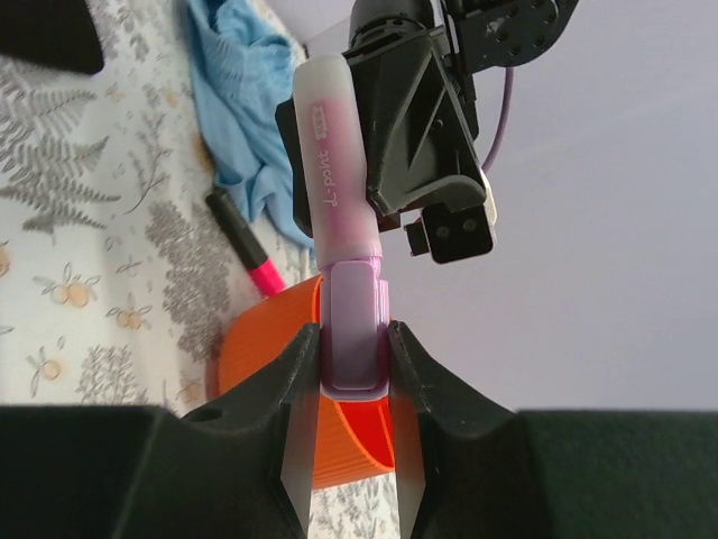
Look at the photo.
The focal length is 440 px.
point-to-point distance the surface at <274, 422>–the surface at <184, 350>: 25 cm.
nearer item, the surface at <90, 495> vs the surface at <273, 218>: The surface at <90, 495>.
extra depth of the surface at <184, 350> over the surface at <45, 138>: 5 cm.
less depth (the surface at <700, 323> vs the surface at <274, 422>): The surface at <274, 422>.
the surface at <683, 374> depth: 56 cm.
